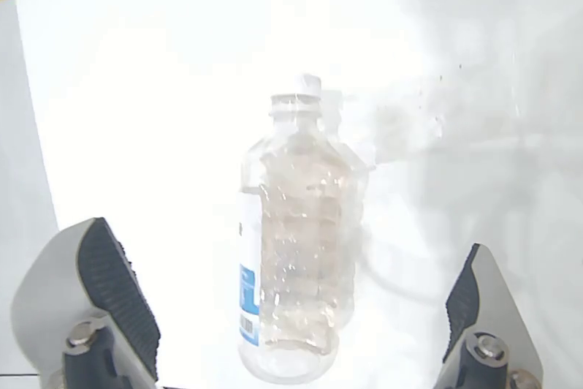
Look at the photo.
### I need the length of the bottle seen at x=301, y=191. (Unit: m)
around 0.195 meters

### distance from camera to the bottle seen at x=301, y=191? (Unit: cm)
around 24.6 centimeters

